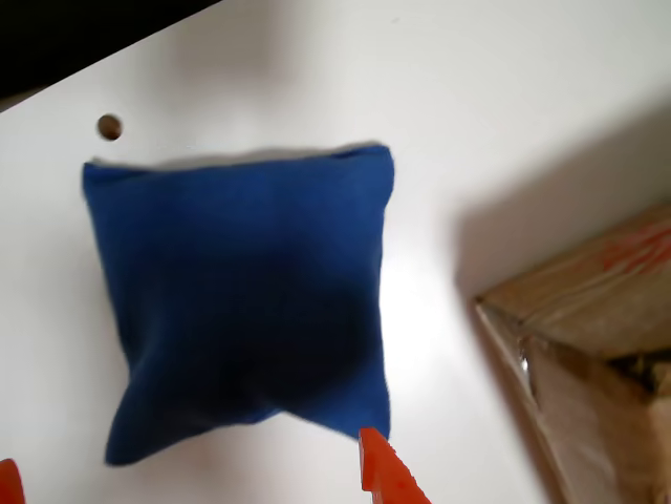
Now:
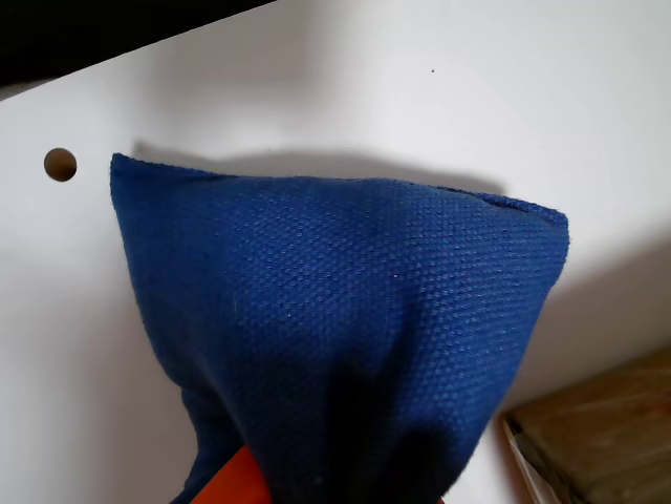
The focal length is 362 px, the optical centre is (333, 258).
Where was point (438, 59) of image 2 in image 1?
[404, 31]
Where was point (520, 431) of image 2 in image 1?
[482, 301]
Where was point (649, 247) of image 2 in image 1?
[581, 161]
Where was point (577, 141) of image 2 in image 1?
[514, 83]
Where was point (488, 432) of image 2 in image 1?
[467, 316]
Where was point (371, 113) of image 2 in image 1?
[358, 76]
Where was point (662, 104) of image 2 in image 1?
[580, 48]
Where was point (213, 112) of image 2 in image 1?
[244, 85]
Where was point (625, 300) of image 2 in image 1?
[566, 204]
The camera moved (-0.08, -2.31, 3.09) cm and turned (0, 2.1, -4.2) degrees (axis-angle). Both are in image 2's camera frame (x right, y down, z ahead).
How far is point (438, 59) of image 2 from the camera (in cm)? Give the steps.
In image 1: (404, 31)
Lens distortion: small
Corrected for the turn = (404, 31) rotated by (0, -2.1, 4.2) degrees = (407, 38)
Parallax in x = 407 − 438 = -31 px
Pixels from centre = 407 − 333 = 74 px
Depth = (focal length × move right − pixels from centre × move ahead) / parallax = (362 × (-0.08) − 74 × 3.09) / (-31) = (-28.96 − 228.66) / (-31) = -257.62 / (-31) = 8.3 cm
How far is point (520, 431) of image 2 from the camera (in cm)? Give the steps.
In image 1: (482, 301)
Lens distortion: small
Corrected for the turn = (482, 301) rotated by (0, -2.1, 4.2) degrees = (463, 311)
Parallax in y = 311 − 431 = -120 px
Pixels from centre = 311 − 258 = 53 px
Depth = (focal length × move down − pixels from centre × move ahead) / parallax = (362 × (-2.31) − 53 × 3.09) / (-120) = (-836.22 − 163.77) / (-120) = -999.99 / (-120) = 8.3 cm
